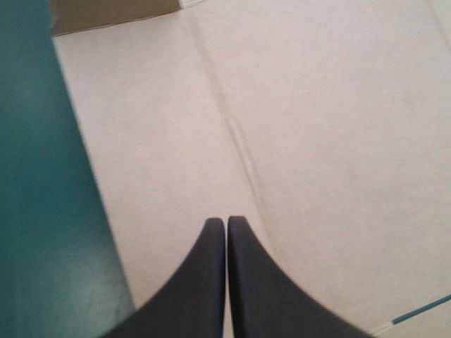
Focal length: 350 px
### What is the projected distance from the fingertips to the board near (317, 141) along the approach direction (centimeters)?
15.1 centimeters

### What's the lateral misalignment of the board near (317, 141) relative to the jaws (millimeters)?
72 millimeters to the right

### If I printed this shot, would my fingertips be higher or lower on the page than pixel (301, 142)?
lower

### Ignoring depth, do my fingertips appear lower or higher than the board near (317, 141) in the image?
lower

